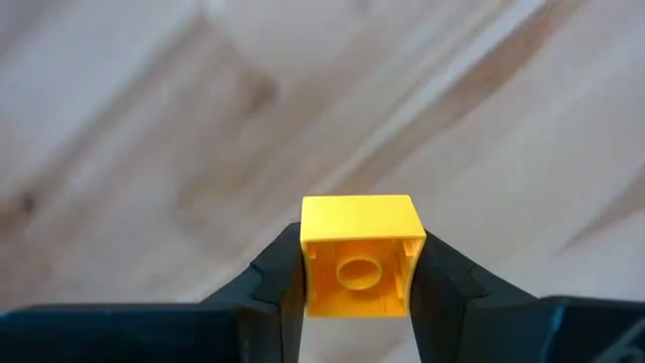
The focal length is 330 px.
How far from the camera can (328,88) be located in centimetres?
13.1

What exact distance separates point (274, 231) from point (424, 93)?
0.287 ft

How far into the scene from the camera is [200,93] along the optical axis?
0.417ft

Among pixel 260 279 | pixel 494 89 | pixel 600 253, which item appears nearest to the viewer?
pixel 260 279

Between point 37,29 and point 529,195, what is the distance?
8.34 inches

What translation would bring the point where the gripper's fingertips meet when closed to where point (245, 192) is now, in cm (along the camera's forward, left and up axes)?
(3.0, 4.4, 1.6)

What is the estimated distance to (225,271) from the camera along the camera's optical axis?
148mm

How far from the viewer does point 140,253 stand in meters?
0.142

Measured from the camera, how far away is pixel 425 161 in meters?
0.144

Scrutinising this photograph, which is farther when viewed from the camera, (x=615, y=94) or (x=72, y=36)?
(x=615, y=94)

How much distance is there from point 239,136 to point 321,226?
6.5cm

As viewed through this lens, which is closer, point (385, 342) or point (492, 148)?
point (492, 148)

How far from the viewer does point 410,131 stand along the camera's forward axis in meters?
0.139

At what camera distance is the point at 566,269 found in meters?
0.166

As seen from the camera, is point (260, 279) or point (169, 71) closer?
point (260, 279)

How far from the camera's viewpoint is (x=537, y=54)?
13.6 centimetres

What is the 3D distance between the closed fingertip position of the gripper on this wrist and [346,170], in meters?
0.040

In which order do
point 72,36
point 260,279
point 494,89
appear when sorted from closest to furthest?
point 260,279
point 72,36
point 494,89

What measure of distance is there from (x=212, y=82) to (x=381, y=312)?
0.103 meters

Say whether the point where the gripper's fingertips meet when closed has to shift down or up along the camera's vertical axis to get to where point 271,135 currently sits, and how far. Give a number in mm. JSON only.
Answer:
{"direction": "up", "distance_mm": 39}

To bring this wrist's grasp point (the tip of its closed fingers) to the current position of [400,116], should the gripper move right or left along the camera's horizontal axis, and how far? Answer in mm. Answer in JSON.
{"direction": "right", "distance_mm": 22}

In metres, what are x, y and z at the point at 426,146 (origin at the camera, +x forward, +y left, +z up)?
(0.142, -0.044, 0.017)

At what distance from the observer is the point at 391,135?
13.9cm

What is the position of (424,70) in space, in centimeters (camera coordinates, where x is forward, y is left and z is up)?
(13.3, -4.1, 4.7)

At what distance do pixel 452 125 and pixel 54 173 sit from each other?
0.165 m

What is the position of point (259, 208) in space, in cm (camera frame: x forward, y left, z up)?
(14.2, 2.8, -1.0)
